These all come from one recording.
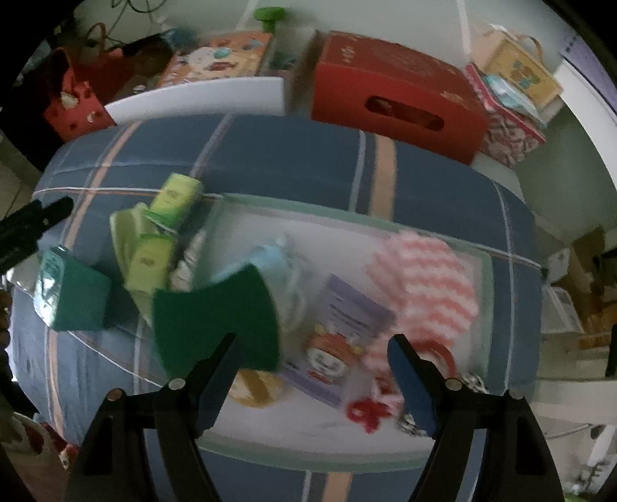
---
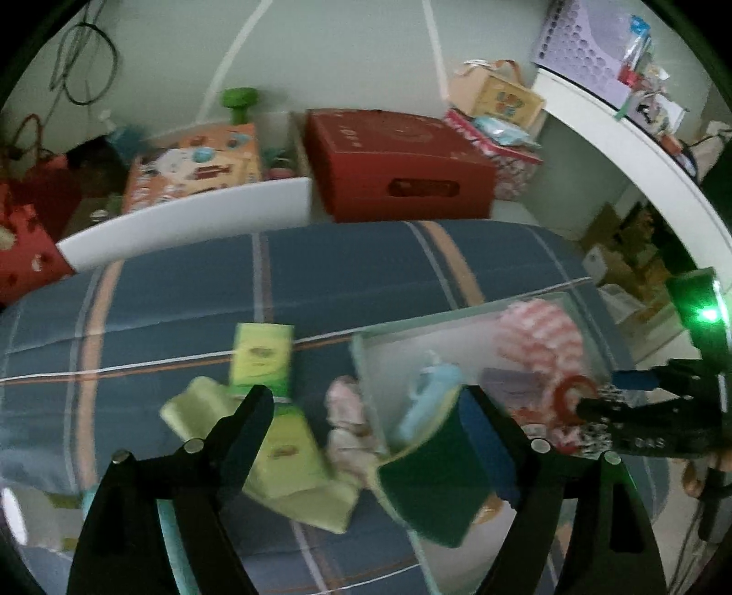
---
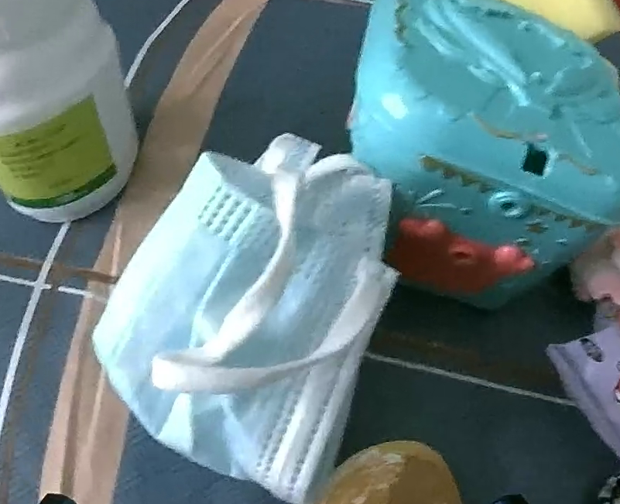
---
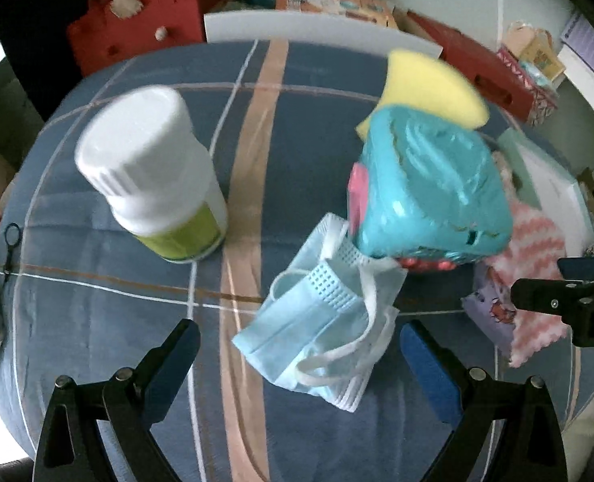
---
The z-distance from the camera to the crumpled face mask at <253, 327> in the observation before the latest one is 3.9 inches.
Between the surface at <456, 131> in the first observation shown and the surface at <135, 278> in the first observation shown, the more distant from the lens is the surface at <456, 131> in the first observation shown.
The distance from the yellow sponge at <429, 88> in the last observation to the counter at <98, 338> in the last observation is 10.7 inches.
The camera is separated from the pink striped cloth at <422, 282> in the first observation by 6.9 inches.
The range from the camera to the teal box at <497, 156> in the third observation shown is 3.9 inches.
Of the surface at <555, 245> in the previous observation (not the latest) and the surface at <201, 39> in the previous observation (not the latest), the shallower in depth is the surface at <555, 245> in the previous observation (not the latest).
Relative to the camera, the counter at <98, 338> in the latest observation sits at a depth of 4.7 inches.
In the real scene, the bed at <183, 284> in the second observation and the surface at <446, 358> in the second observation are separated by 10.9 inches, point to point.
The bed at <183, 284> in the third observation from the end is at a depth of 10.0 inches.
